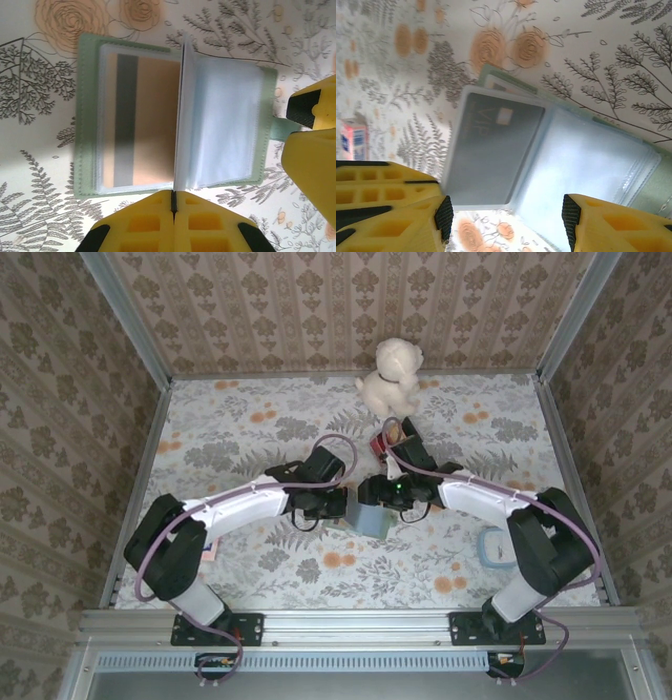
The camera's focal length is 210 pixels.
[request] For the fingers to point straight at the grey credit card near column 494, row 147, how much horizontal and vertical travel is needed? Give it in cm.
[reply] left: 0.8 centimeters, up: 0.1 centimeters
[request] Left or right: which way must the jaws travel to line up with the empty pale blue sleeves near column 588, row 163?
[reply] right
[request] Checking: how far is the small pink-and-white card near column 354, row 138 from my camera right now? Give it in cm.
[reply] approximately 35.3 centimeters
